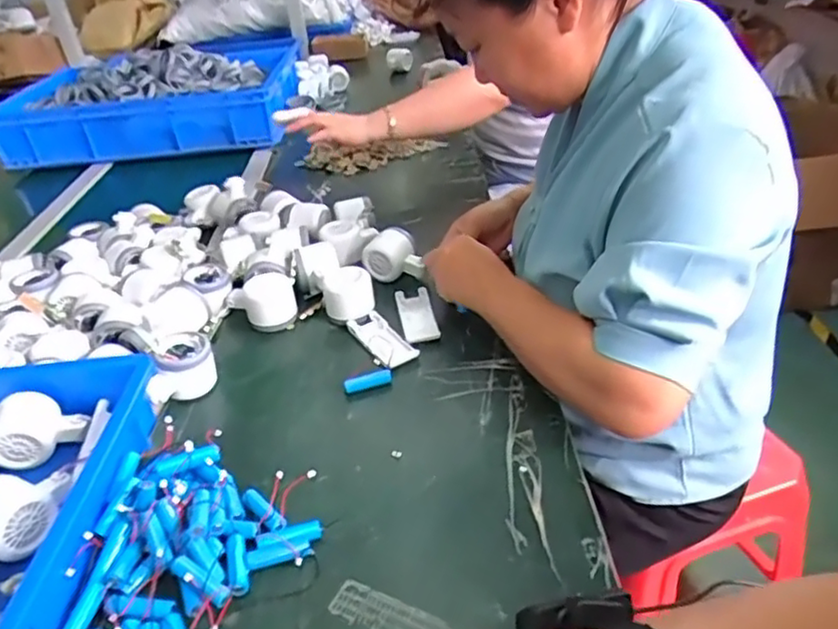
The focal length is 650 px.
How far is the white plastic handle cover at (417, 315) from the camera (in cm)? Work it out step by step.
Opposite edges: (419, 287), (433, 340)
Actual size: about 6.5 cm
Apparent size = sqrt((433 - 419)^2 + (340 - 287)^2) = 55 px
Distance from the camera = focal length * actual size / apparent size = 650 * 6.5 / 55 = 76.8 cm
